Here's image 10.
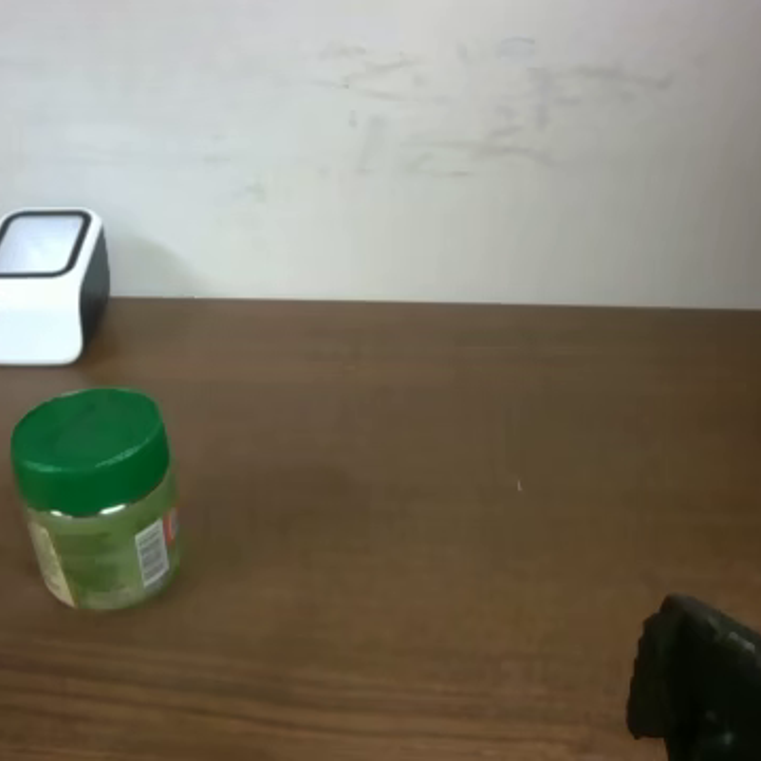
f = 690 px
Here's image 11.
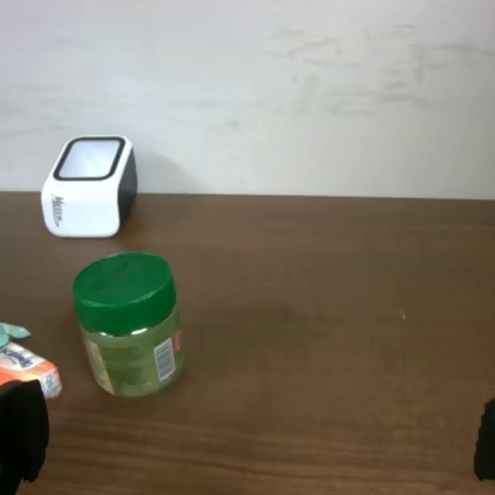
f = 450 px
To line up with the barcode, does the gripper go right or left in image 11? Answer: left
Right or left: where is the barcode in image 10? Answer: left
